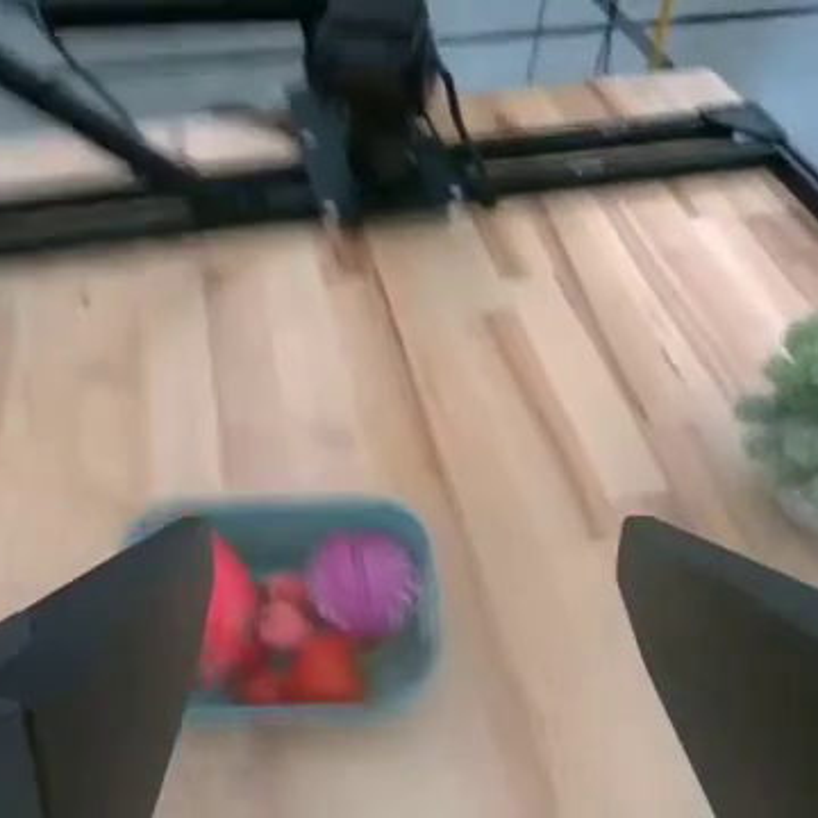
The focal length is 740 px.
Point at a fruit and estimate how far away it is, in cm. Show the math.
Pixel: (326, 680)
Edge pixels: (289, 668), (357, 668)
Span in the image = 357 − 289 = 68 px
Actual span ≈ 3.4 cm
Distance = focal length × actual span ÷ span in the image = 740 × 3.4 ÷ 68 = 37.0 cm
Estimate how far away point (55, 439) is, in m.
0.487
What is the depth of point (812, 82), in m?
2.485
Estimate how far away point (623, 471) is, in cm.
47.1
